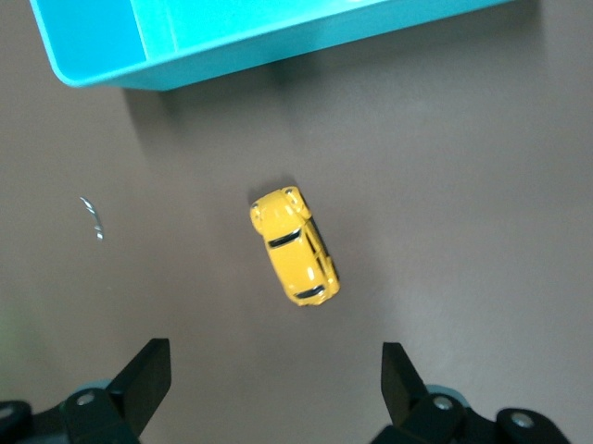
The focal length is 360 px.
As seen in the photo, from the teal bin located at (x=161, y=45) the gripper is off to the right.
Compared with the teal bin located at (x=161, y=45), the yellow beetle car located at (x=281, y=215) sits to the right in the photo.
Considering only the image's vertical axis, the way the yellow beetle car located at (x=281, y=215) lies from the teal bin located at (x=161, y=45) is down.
